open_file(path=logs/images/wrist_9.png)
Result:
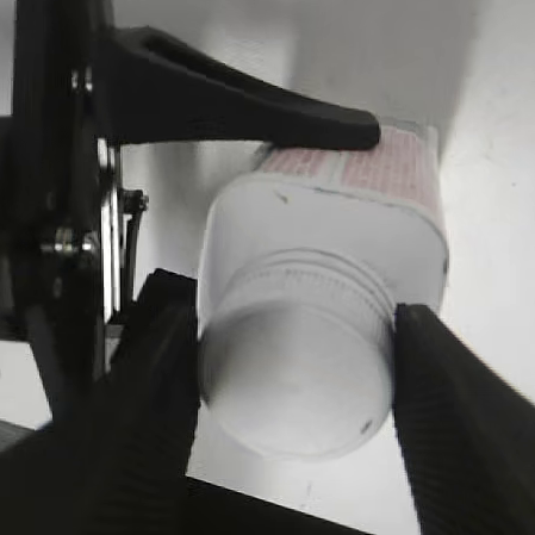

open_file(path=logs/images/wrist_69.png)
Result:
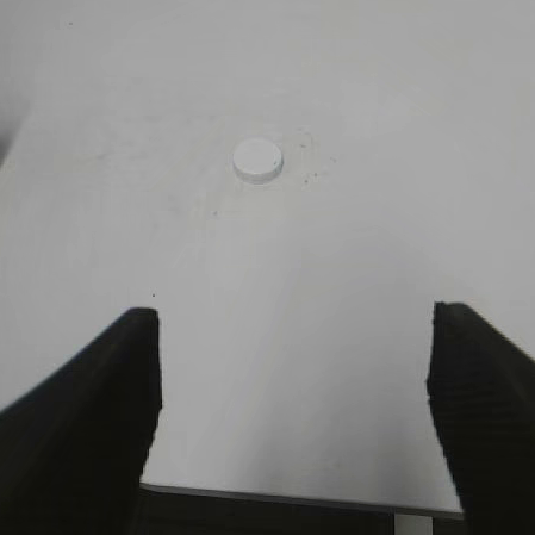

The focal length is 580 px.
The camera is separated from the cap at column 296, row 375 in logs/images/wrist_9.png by 4.3 inches.
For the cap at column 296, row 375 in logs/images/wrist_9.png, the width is 1.4 inches.
